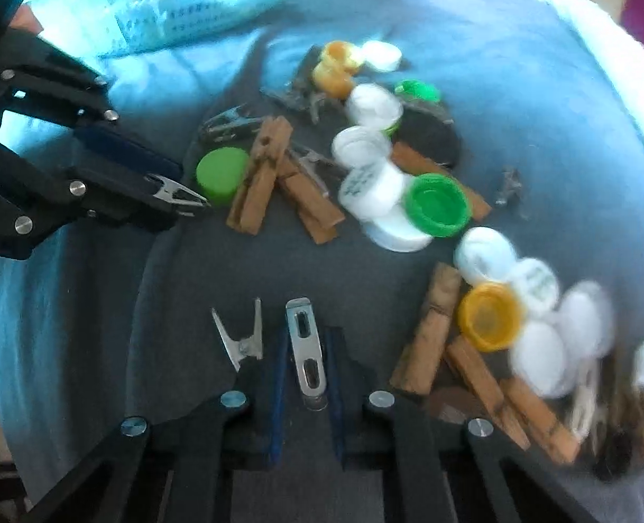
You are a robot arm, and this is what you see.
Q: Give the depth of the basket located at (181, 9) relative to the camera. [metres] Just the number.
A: 0.184
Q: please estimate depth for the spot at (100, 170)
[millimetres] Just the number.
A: 109
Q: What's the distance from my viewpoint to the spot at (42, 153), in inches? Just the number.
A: 5.9
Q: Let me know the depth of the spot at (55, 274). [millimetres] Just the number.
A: 120
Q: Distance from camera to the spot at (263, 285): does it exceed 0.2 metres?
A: no
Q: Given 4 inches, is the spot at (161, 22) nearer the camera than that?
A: no
